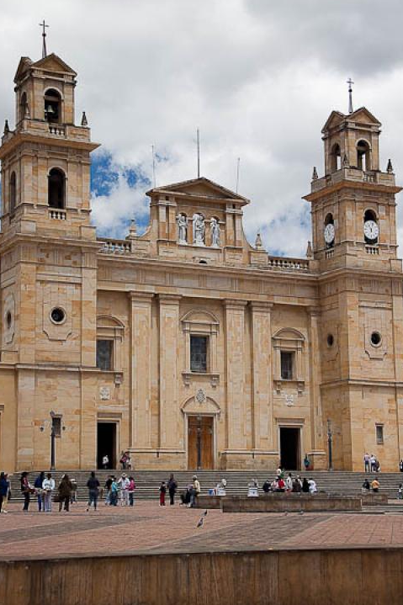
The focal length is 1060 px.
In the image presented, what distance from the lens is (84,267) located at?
153 ft

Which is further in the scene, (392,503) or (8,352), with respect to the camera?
(8,352)

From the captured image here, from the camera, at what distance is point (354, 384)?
5099 cm

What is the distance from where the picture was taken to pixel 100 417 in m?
47.7

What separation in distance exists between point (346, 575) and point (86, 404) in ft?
111

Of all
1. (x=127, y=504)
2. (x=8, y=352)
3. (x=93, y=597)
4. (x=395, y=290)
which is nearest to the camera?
(x=93, y=597)

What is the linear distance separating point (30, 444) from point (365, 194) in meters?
21.8

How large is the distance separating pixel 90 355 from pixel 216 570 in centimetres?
3453

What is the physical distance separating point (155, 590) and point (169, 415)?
3742cm

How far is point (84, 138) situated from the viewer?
4783 centimetres

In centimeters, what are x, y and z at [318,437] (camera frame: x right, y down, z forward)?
(581, 673, 5249)

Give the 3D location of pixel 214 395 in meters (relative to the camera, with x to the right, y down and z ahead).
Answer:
(0.60, 4.43, 50.52)

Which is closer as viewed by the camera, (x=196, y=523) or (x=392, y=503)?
(x=196, y=523)

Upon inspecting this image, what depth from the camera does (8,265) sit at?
154 feet

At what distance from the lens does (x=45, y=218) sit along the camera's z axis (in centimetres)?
4632

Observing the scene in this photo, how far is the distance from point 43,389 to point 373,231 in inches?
772

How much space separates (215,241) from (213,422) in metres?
8.86

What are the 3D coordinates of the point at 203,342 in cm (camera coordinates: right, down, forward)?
(8, 196, 5129)

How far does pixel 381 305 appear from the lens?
174 feet

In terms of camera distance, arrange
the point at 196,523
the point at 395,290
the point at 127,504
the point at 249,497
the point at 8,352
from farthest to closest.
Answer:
the point at 395,290 > the point at 8,352 > the point at 127,504 > the point at 249,497 > the point at 196,523

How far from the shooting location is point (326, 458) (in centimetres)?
5214

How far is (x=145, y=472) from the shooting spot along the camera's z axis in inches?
1772

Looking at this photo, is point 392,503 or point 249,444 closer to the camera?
point 392,503
